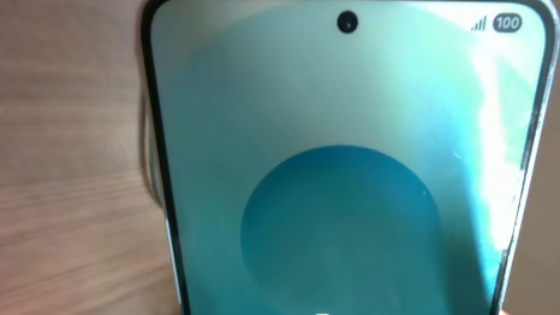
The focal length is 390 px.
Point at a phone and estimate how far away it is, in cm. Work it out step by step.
Position in the image: (349, 107)
Opposite edges: (166, 210), (522, 210)
Size in the image = 522 - 166 = 356 px
Physical size ≈ 7.1 cm
Depth = focal length * physical size / size in the image = 390 * 7.1 / 356 = 7.8 cm
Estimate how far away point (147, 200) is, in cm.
26.2
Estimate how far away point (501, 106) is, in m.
0.071
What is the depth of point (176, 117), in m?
0.071
